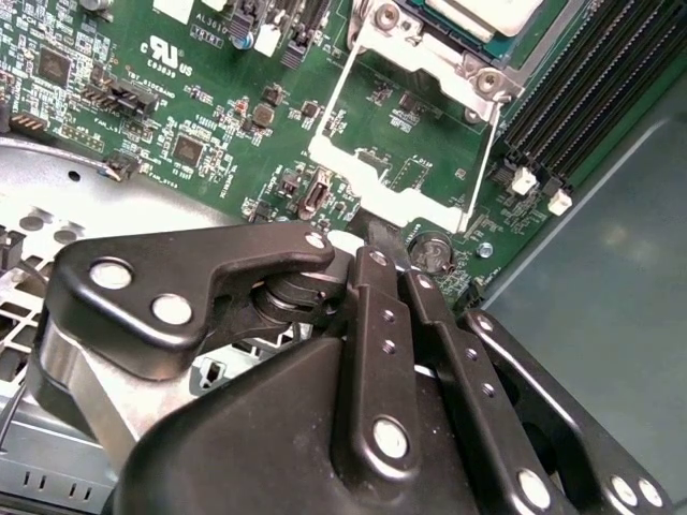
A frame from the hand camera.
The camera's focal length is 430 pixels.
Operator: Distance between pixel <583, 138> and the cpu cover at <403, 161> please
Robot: 7.7 cm
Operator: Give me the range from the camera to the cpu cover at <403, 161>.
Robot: 18.8 cm
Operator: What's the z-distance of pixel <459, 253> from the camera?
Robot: 21.5 cm
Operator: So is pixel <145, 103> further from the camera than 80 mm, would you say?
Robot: yes
